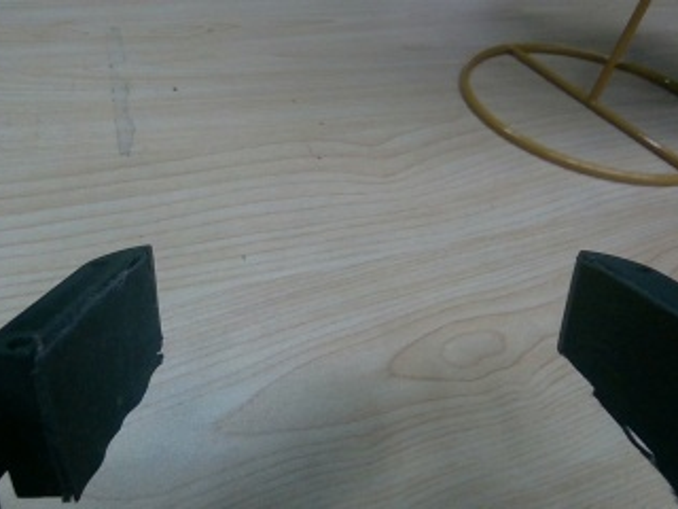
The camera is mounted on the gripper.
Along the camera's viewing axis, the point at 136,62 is 11.0 inches out.
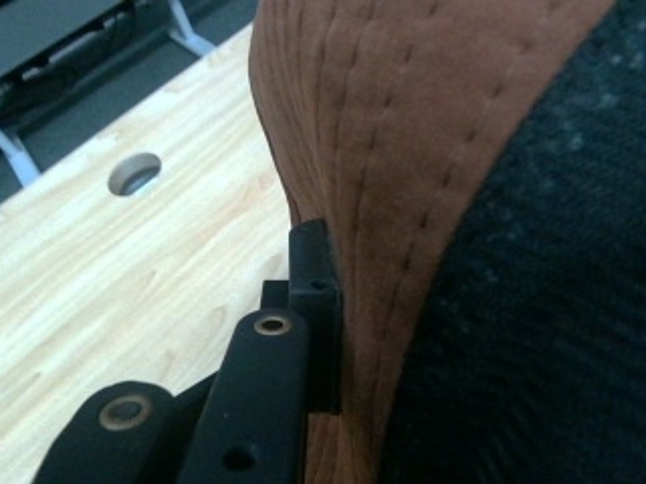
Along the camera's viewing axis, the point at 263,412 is 2.3 inches out.
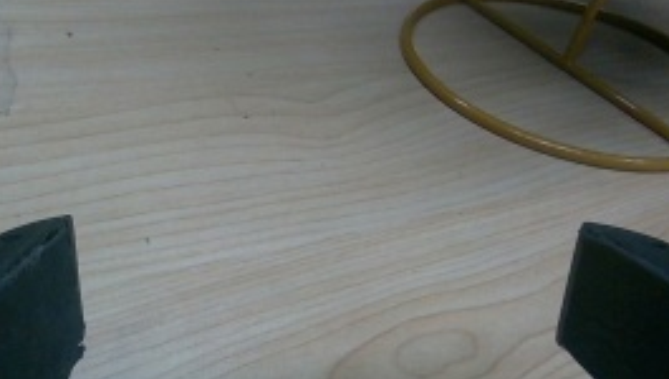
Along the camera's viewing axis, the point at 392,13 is 12.3 inches out.
